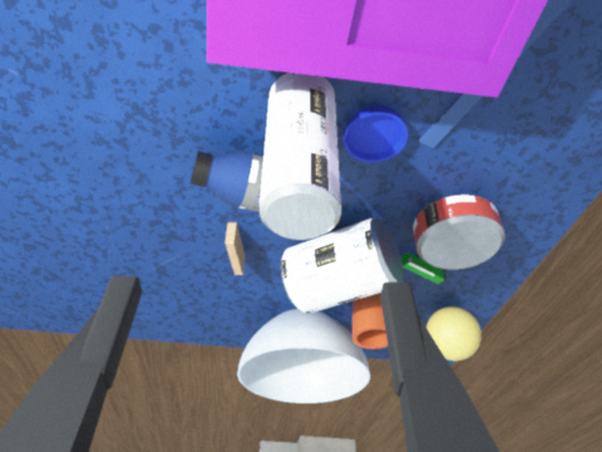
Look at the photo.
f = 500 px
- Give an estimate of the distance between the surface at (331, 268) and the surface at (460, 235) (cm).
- 12.9 centimetres.
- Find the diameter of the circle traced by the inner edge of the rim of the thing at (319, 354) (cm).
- 16.6 centimetres.
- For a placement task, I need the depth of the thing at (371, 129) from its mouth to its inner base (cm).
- 0.8 centimetres.
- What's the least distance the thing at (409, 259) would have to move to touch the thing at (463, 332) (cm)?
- 5.7 centimetres.
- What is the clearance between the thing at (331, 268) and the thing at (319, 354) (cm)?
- 5.3 centimetres.
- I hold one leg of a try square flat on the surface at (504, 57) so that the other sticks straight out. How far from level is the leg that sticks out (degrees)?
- 90 degrees.
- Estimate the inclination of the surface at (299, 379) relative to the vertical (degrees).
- 23 degrees.
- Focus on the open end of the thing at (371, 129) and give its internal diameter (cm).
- 5.0 centimetres.
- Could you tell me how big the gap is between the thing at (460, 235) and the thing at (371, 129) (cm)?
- 8.2 centimetres.
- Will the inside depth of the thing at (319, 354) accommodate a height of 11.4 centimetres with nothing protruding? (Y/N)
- N.
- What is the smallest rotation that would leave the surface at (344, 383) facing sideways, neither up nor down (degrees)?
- 14 degrees.
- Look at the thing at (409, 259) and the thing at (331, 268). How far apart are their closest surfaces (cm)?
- 2.6 centimetres.
